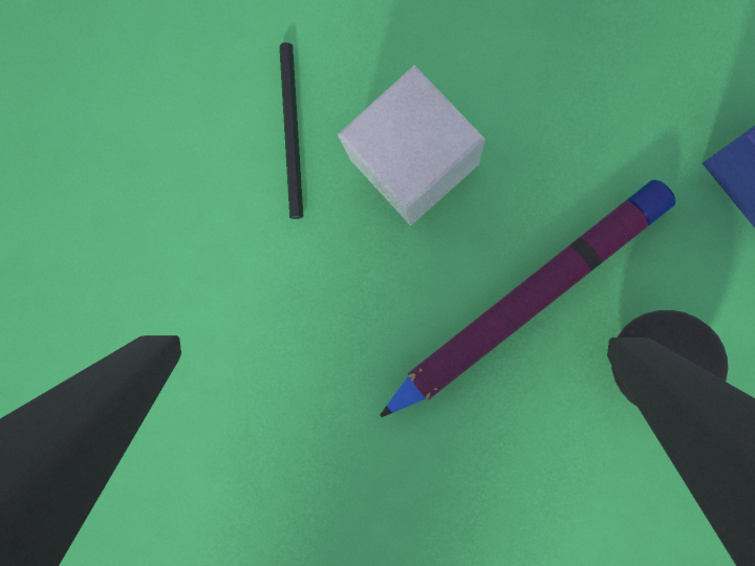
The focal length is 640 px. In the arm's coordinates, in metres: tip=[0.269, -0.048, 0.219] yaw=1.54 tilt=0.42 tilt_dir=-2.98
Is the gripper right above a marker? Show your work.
Marker: at (534, 295)
Where the gripper would land: (418, 338)
Error right in the image ≈ 0.045 m
Error up in the image ≈ 0.018 m
Image right, in the arm's axes = (cos(yaw), sin(yaw)) = (cos(1.54), sin(1.54)) = (0.031, 1.000)
Image up, in the arm's axes = (-sin(yaw), cos(yaw)) = (-1.000, 0.031)
Move = error right * image right + error up * image up = 0.045 * (0.031, 1.000) + 0.018 * (-1.000, 0.031) = (-0.017, 0.046) m
Goal = tip + move = (0.269, -0.048) + (-0.017, 0.046) = (0.252, -0.002) m
Distance to move = sqrt((-0.017)^2 + 0.046^2) = 0.049 m
Lined up (within 0.02 m)? 0.049 >= 0.02, so no
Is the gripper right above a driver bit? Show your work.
Driver bit: at (290, 131)
Where the gripper would land: (418, 338)
Error right in the image ≈ -0.055 m
Error up in the image ≈ 0.089 m
Image right, in the arm's axes = (cos(yaw), sin(yaw)) = (cos(1.54), sin(1.54)) = (0.031, 1.000)
Image up, in the arm's axes = (-sin(yaw), cos(yaw)) = (-1.000, 0.031)
Move = error right * image right + error up * image up = -0.055 * (0.031, 1.000) + 0.089 * (-1.000, 0.031) = (-0.091, -0.052) m
Goal = tip + move = (0.269, -0.048) + (-0.091, -0.052) = (0.178, -0.100) m
Distance to move = sqrt((-0.091)^2 + (-0.052)^2) = 0.105 m
Lined up (within 0.02 m)? 0.105 >= 0.02, so no
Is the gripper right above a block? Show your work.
Block: at (412, 145)
Where the gripper would land: (418, 338)
Error right in the image ≈ -0.001 m
Error up in the image ≈ 0.072 m
Image right, in the arm's axes = (cos(yaw), sin(yaw)) = (cos(1.54), sin(1.54)) = (0.031, 1.000)
Image up, in the arm's axes = (-sin(yaw), cos(yaw)) = (-1.000, 0.031)
Move = error right * image right + error up * image up = -0.001 * (0.031, 1.000) + 0.072 * (-1.000, 0.031) = (-0.072, 0.001) m
Goal = tip + move = (0.269, -0.048) + (-0.072, 0.001) = (0.197, -0.047) m
Distance to move = sqrt((-0.072)^2 + 0.001^2) = 0.072 m
Lined up (within 0.02 m)? 0.072 >= 0.02, so no
